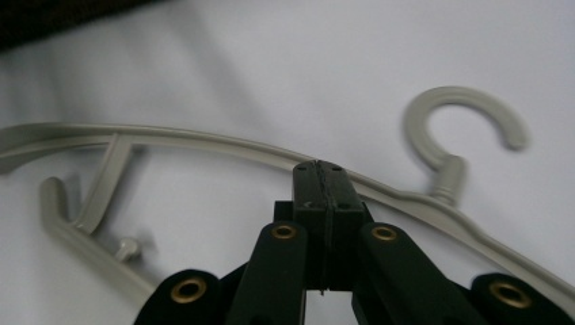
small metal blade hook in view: N
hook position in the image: <454, 94>
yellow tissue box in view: N
